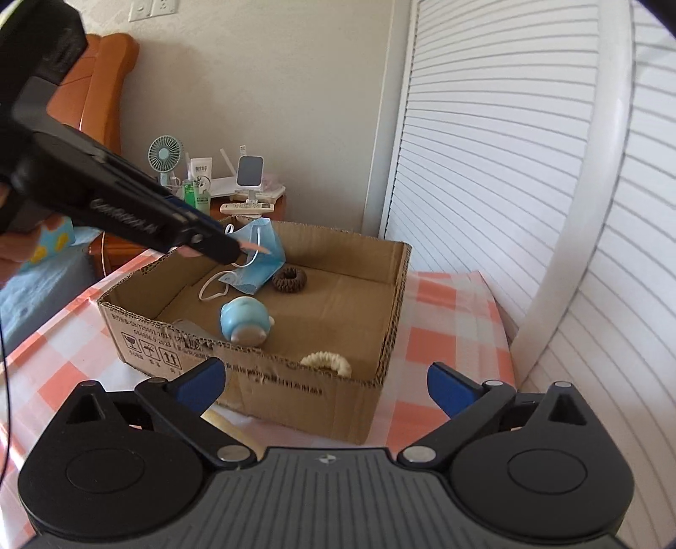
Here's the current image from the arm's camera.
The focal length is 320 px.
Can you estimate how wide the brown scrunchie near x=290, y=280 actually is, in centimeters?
The width of the brown scrunchie near x=290, y=280 is 4.0 centimeters.
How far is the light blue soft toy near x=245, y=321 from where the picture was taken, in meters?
From where the picture was taken, the light blue soft toy near x=245, y=321 is about 0.260 meters away.
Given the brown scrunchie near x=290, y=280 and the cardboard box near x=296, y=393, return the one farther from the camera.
Of the brown scrunchie near x=290, y=280 and the cardboard box near x=296, y=393, the one with the larger depth is the brown scrunchie.
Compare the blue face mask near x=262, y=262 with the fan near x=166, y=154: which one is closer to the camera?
The nearer to the camera, of the blue face mask near x=262, y=262 and the fan near x=166, y=154, is the blue face mask.
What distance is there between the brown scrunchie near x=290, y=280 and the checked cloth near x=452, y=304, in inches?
Measured in 3D, the distance from the brown scrunchie near x=290, y=280 to the checked cloth near x=452, y=304 is 8.4 inches.
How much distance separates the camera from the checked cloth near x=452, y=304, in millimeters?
The checked cloth near x=452, y=304 appears at a camera distance of 394 millimeters.
